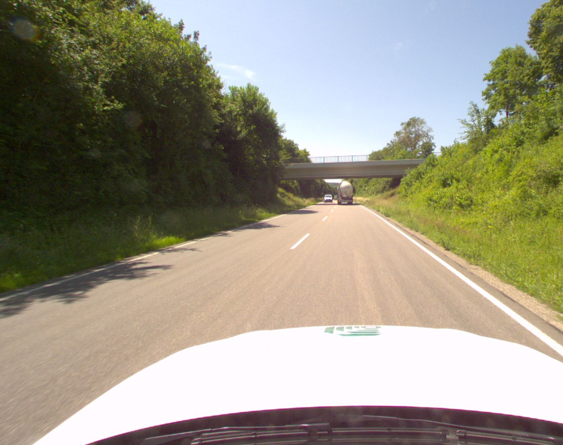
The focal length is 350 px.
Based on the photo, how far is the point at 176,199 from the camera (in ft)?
73.9

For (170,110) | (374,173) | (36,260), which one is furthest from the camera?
(374,173)

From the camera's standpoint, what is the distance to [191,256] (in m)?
10.00

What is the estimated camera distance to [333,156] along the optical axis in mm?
59392

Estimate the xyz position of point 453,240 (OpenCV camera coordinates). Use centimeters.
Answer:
(554, 60, 1052)

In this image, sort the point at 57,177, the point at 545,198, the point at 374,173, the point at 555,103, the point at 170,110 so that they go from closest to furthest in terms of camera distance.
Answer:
1. the point at 545,198
2. the point at 57,177
3. the point at 170,110
4. the point at 555,103
5. the point at 374,173

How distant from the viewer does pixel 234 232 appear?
52.5 feet

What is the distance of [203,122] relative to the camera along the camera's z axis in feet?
89.2

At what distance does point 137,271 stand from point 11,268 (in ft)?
8.11

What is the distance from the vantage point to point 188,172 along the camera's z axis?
24.3 m

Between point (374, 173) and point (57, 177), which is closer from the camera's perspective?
point (57, 177)

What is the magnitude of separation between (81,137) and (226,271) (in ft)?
32.8

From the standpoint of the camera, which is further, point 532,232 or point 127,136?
point 127,136

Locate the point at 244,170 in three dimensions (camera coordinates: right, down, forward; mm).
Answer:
(-3509, -5330, 37212)

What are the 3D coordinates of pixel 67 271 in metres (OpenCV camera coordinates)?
(-4.48, 0.99, 8.76)

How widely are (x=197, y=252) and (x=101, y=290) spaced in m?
3.96

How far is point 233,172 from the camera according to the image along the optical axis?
3730 centimetres

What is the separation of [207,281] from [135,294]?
1.15 meters

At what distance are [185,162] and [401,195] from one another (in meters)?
31.2

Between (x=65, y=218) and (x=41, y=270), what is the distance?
5963 mm

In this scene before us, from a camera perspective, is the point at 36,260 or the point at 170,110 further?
the point at 170,110

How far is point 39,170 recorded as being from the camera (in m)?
13.5

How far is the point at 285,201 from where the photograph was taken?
60.7 m
